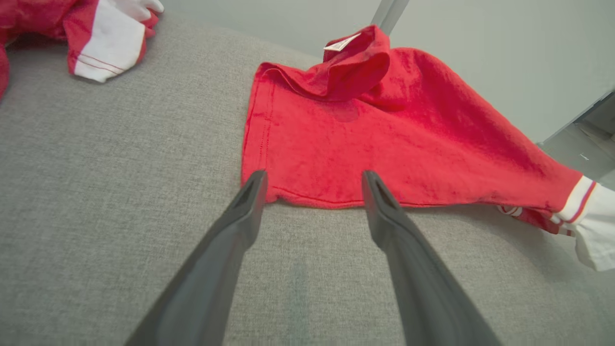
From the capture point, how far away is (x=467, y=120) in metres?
0.251

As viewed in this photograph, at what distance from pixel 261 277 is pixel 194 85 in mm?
180

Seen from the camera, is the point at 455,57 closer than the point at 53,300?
No

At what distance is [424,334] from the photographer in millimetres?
55

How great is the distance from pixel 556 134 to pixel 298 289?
4.787ft

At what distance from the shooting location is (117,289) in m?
0.113

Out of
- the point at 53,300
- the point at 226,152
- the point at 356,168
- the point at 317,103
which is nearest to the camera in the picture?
the point at 53,300

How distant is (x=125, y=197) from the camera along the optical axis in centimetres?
13.8

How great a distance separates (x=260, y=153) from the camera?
0.188m

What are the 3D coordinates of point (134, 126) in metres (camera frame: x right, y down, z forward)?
(-0.126, -0.029, 0.169)

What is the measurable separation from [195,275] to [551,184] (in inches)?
12.00

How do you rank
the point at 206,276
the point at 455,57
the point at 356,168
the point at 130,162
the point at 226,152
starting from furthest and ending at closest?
the point at 455,57 → the point at 356,168 → the point at 226,152 → the point at 130,162 → the point at 206,276

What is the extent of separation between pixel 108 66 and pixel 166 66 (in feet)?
0.164

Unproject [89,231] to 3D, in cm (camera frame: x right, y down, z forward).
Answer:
(-11.7, 3.6, 12.2)

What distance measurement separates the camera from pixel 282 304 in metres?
0.134

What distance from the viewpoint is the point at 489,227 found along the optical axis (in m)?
0.235

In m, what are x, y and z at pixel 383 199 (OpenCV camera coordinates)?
(0.029, 0.013, 0.088)

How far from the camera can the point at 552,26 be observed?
675 mm

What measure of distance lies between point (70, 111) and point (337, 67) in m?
0.211

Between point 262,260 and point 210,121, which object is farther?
point 210,121

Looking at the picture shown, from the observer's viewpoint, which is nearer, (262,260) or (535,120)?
(262,260)

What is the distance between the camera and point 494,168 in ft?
0.786

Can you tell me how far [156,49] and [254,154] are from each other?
16.8 cm
